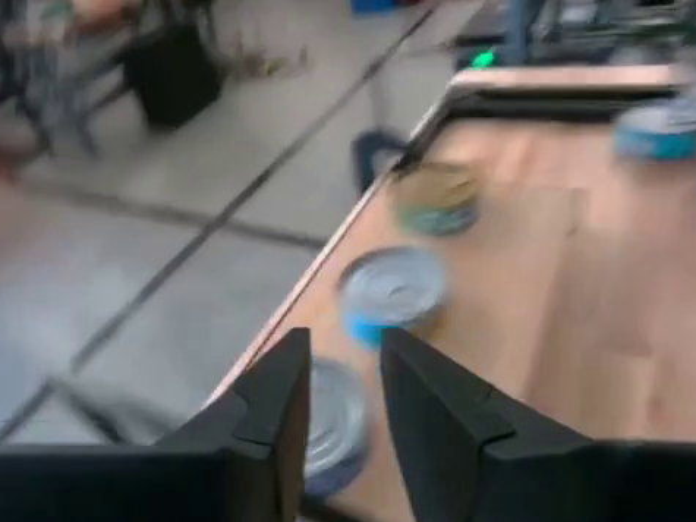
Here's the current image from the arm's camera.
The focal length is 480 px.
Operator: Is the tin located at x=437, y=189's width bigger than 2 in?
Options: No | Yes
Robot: Yes
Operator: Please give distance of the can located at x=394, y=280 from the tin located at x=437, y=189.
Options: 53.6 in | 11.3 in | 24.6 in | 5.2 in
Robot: 5.2 in
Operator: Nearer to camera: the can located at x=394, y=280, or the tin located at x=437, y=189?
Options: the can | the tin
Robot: the can
